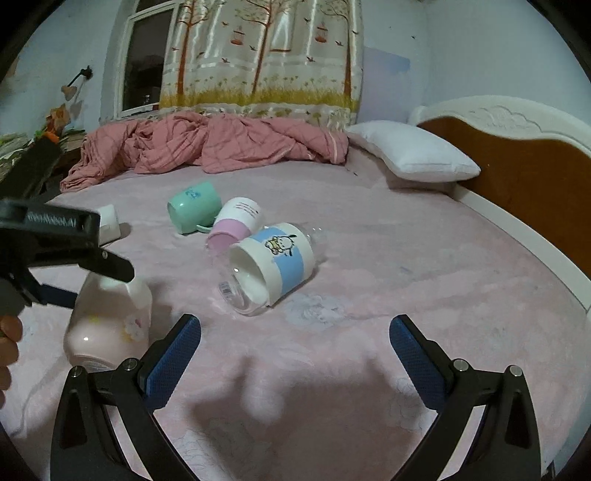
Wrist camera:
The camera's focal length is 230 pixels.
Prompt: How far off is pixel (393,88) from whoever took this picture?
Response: 1.077 metres

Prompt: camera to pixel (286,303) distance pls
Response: 0.258 metres

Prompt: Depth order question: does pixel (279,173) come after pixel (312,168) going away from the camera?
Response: no

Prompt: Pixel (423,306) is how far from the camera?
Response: 0.255 metres

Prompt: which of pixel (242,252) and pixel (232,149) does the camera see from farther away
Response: pixel (232,149)

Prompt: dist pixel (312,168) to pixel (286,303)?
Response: 0.840 metres

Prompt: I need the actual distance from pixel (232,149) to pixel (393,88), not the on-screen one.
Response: 1.083 metres

